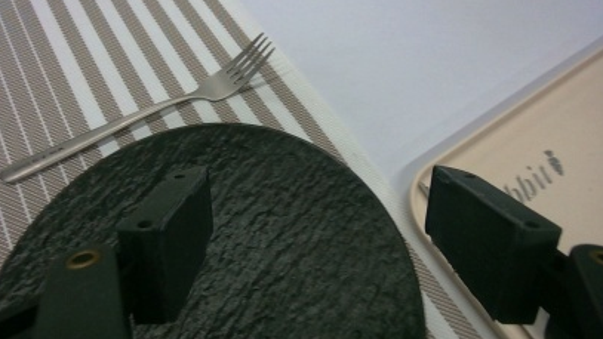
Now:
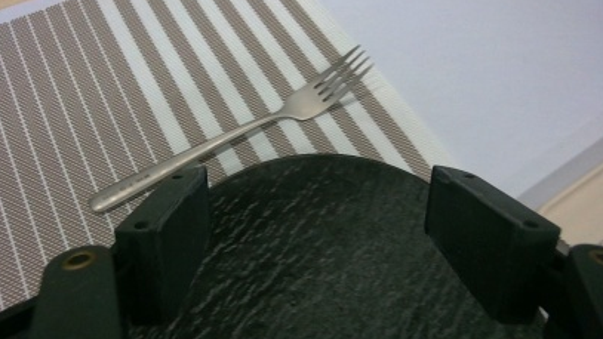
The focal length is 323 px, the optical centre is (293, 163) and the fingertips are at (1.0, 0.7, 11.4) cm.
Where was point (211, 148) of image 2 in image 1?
[125, 124]
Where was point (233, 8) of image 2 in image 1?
[158, 5]
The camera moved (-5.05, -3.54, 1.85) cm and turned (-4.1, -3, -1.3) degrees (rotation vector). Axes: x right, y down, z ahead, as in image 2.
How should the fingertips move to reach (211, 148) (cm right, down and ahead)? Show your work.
Same point in image 1: (125, 124)
Lens distortion: small
With the camera's turn undone = (125, 124) rotated by (4.1, 3, 1.3) degrees = (145, 98)
Parallax in x = 145 - 211 = -66 px
Pixels from centre = 145 - 293 = -148 px
Depth = (focal length · move right - pixels from centre · move ahead) / parallax = (323 · (-5.05) - (-148) · 1.85) / (-66) = (-1631.15 - (-273.8)) / (-66) = -1357.35 / (-66) = 20.6 cm
Right of the camera = (x - centre x) · depth / focal length = (211 - 293) · 20.6 / 323 = -5.2 cm
Down from the camera = (y - centre y) · depth / focal length = (148 - 163) · 20.6 / 323 = -1.0 cm
Offset = (right, down, depth) - fingertips = (-5.2, -1.0, 20.6) - (1.0, 0.7, 11.4) = (-6.2, -1.7, 9.2) cm
Would the fingertips close on that exact spot? no
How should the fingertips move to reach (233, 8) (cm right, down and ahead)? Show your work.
Same point in image 1: (158, 5)
Lens distortion: small
With the camera's turn undone = (158, 5) rotated by (4.1, 3, 1.3) degrees = (177, -24)
Parallax in x = 177 - 233 = -56 px
Pixels from centre = 177 - 293 = -116 px
Depth = (focal length · move right - pixels from centre · move ahead) / parallax = (323 · (-5.05) - (-116) · 1.85) / (-56) = (-1631.15 - (-214.6)) / (-56) = -1416.55 / (-56) = 25.3 cm
Right of the camera = (x - centre x) · depth / focal length = (233 - 293) · 25.3 / 323 = -4.7 cm
Down from the camera = (y - centre y) · depth / focal length = (8 - 163) · 25.3 / 323 = -12.1 cm
Offset = (right, down, depth) - fingertips = (-4.7, -12.1, 25.3) - (1.0, 0.7, 11.4) = (-5.7, -12.8, 13.9) cm
Would the fingertips close on that exact spot? no
